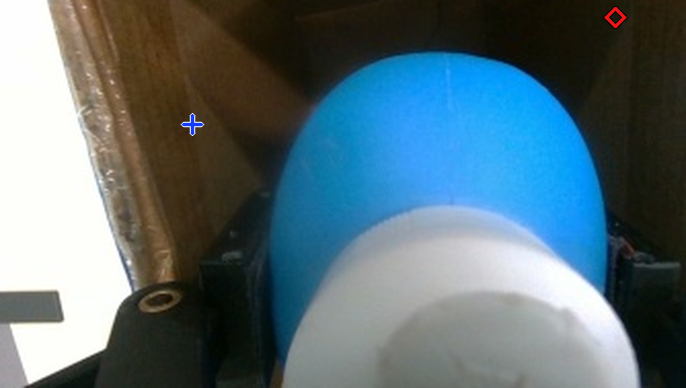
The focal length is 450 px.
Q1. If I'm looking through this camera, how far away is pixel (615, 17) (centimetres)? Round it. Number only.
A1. 9

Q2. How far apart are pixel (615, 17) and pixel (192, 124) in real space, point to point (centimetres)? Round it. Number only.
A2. 9

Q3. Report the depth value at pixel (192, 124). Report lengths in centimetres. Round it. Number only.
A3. 8

